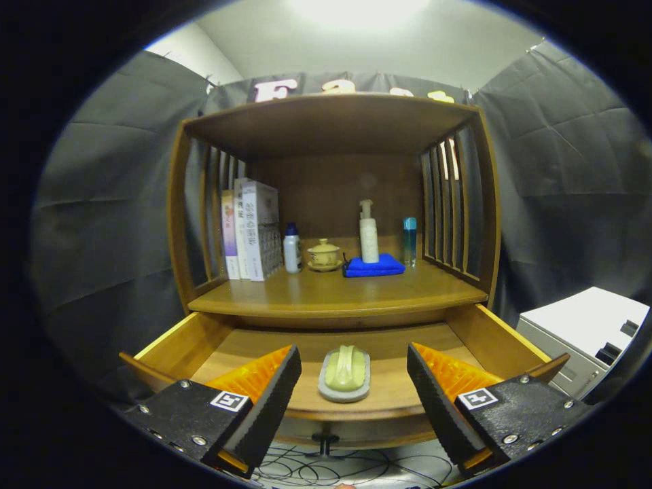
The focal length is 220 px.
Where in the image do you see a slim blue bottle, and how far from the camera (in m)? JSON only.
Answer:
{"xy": [410, 242], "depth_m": 0.544}

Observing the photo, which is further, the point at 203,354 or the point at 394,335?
the point at 394,335

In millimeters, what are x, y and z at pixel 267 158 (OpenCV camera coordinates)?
(-184, -298, 615)

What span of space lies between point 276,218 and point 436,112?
1.638ft

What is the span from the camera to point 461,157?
0.350 m

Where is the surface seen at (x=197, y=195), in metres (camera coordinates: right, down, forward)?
(-0.618, -0.269, 0.917)

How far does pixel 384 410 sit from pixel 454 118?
0.559 meters

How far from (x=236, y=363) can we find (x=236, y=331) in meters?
0.123

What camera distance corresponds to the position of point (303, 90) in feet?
3.502

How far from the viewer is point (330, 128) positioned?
1.348ft

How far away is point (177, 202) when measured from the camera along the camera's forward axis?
12.29 inches

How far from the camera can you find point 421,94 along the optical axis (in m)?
1.033

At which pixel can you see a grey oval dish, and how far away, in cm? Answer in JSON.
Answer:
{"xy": [345, 374], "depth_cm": 24.3}

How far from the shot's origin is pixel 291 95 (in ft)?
3.509

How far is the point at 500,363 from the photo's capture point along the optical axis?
19.0 cm

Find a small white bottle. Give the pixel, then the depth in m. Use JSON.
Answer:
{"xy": [292, 248], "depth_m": 0.537}

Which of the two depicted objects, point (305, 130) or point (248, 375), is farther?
point (305, 130)

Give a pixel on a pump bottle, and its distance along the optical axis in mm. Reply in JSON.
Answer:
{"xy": [369, 234], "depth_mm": 558}

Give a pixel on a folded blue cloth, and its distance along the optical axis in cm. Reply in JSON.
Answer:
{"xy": [375, 265], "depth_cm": 48.9}

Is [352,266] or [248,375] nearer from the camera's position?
[248,375]

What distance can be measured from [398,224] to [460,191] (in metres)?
0.275

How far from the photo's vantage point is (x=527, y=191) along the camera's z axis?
2.284 feet

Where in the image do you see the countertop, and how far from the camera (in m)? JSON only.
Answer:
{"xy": [331, 292], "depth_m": 0.397}
